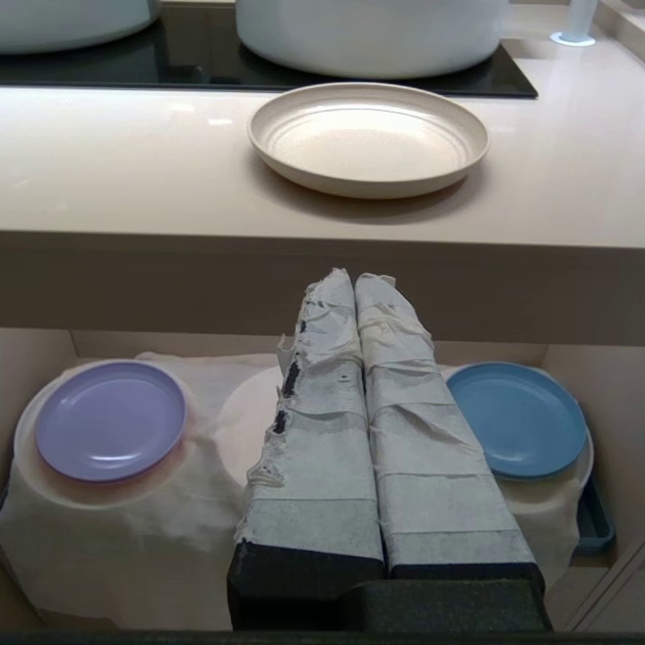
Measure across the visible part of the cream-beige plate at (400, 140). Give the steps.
Physical size ≈ 19.7 cm
Edge pixels: (252, 140), (489, 140)
Size in pixels = 489 − 252 = 237 px
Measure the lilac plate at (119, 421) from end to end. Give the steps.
Physical size ≈ 19.8 cm
Edge pixels: (36, 421), (184, 421)
Size in pixels = 184 − 36 = 148 px
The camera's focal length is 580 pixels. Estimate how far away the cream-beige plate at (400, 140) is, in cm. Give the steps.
Depth = focal length × physical size / size in pixels = 580 × 19.7 / 237 = 48.2 cm
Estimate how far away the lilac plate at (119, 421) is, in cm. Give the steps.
Depth = focal length × physical size / size in pixels = 580 × 19.8 / 148 = 77.6 cm
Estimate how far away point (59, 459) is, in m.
0.745
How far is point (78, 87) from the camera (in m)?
0.618
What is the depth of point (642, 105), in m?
0.609
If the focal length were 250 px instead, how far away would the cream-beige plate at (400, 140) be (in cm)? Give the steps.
Depth = focal length × physical size / size in pixels = 250 × 19.7 / 237 = 20.8 cm
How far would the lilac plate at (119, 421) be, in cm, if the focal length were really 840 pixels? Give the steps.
Depth = focal length × physical size / size in pixels = 840 × 19.8 / 148 = 112.4 cm
